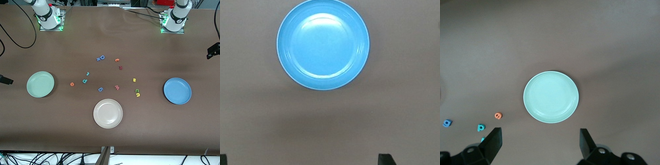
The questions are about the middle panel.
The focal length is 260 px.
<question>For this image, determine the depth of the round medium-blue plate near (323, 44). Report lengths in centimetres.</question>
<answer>55.7 centimetres</answer>
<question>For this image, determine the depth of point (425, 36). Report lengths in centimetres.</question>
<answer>57.0 centimetres</answer>
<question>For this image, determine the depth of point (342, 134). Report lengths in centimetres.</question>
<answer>60.8 centimetres</answer>
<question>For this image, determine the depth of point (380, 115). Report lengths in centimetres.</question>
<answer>60.3 centimetres</answer>
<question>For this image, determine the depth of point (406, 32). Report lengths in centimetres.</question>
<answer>56.6 centimetres</answer>
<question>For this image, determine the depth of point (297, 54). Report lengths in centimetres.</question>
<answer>55.6 centimetres</answer>
